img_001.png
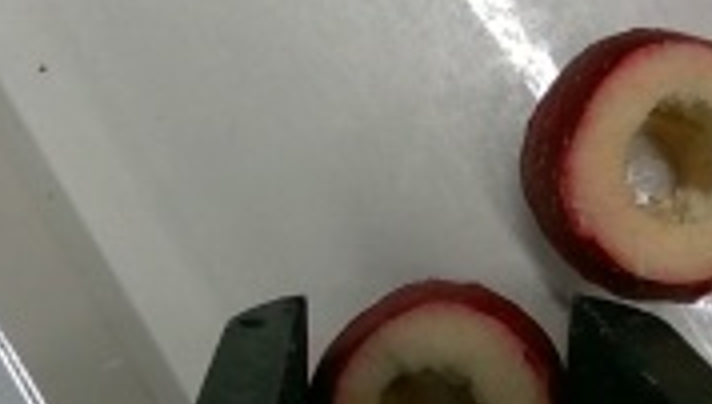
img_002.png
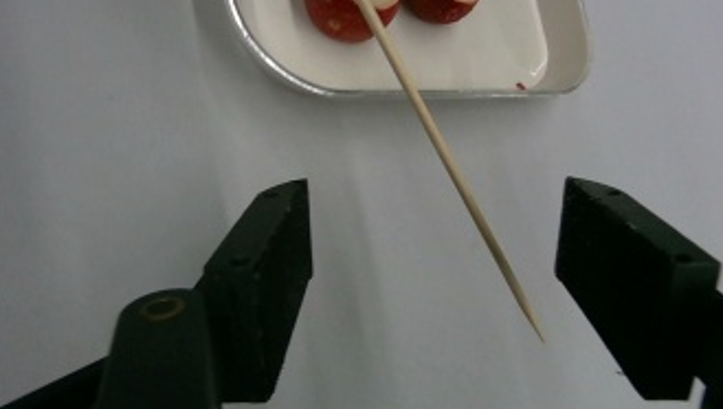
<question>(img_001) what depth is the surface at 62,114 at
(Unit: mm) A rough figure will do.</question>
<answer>The camera sees the surface at 62,114 at a depth of 129 mm.</answer>
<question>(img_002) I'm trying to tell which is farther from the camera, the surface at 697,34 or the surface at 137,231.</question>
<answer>Seen from the camera, of the surface at 697,34 and the surface at 137,231 the further one is the surface at 697,34.</answer>
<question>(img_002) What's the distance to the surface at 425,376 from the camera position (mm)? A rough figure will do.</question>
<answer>In camera coordinates, the surface at 425,376 has a depth of 154 mm.</answer>
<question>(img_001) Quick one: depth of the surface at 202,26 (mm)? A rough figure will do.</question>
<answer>From the lens, the surface at 202,26 is about 127 mm away.</answer>
